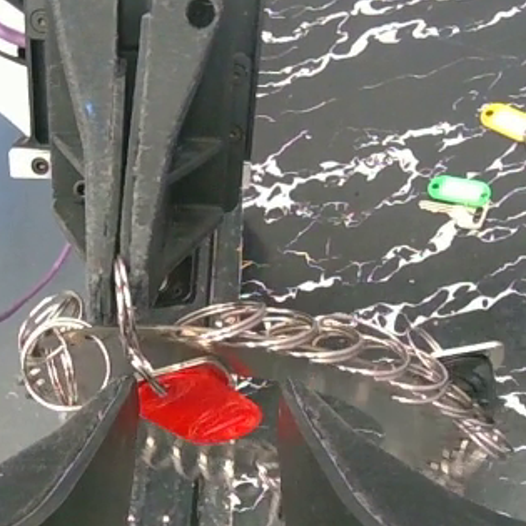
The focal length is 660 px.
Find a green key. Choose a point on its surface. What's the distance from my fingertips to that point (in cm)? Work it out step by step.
Where the fingertips would meet: pixel (206, 392), depth ≈ 14.9 cm
Green key: pixel (443, 189), depth ≈ 52.4 cm
Forward = object depth − fingertip depth = 52.4 − 14.9 = 37.5 cm
Right of the fingertips ≈ 18.6 cm
Down from the fingertips ≈ -11.3 cm
Distance = √(forward² + right² + down²) = √(37.5² + 18.6² + (-11.3)²) = 43.4 cm
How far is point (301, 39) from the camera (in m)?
0.651
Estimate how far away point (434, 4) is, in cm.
59.5
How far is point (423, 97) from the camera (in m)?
0.565
